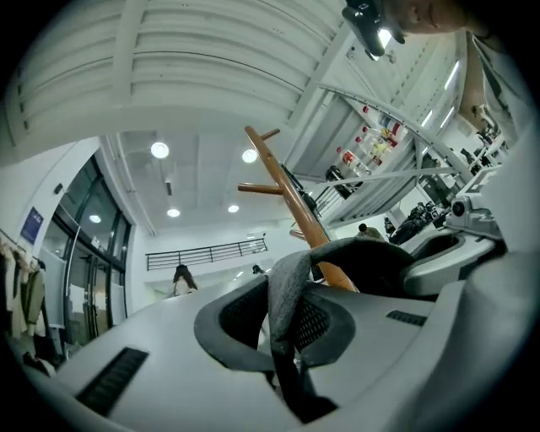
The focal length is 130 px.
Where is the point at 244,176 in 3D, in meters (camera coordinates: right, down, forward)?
(-0.936, -1.464, 4.626)

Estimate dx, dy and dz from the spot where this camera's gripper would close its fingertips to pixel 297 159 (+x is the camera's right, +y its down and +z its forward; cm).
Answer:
(17.2, -41.5, 65.3)

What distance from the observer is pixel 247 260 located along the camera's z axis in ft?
18.162

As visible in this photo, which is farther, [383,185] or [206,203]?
[206,203]

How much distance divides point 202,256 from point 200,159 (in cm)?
375.7

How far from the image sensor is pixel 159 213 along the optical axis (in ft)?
13.706

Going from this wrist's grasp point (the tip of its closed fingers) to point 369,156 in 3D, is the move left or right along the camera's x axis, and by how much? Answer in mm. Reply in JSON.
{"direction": "right", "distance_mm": 467}

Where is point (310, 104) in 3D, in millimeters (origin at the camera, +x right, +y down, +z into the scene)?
(482, -1320, 1184)

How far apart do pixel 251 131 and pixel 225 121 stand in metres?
0.995

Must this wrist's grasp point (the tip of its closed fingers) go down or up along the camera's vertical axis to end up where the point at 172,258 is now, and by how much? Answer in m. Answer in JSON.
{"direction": "down", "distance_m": 1.658}

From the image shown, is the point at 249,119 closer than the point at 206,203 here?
Yes

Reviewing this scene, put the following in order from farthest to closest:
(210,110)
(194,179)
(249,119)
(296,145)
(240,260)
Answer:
(240,260)
(194,179)
(249,119)
(210,110)
(296,145)

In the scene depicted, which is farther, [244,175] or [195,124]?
[244,175]

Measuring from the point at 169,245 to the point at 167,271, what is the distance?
1.098 metres

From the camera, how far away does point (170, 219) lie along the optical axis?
4.704m

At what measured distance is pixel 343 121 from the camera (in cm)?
61.2

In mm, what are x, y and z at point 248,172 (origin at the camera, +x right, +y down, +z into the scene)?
(-764, -1595, 4535)

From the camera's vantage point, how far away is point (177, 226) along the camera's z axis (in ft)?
17.040

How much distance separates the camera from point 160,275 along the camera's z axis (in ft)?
12.015

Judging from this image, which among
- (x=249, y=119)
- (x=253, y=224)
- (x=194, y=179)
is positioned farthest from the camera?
(x=253, y=224)

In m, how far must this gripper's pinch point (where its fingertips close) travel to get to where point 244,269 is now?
6.004

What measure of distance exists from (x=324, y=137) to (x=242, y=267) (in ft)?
18.743

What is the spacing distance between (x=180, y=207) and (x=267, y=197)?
12.527ft

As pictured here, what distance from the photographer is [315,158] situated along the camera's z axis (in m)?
0.809

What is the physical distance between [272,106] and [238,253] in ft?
17.978

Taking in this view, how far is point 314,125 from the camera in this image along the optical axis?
1.992 ft

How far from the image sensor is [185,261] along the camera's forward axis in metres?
4.400
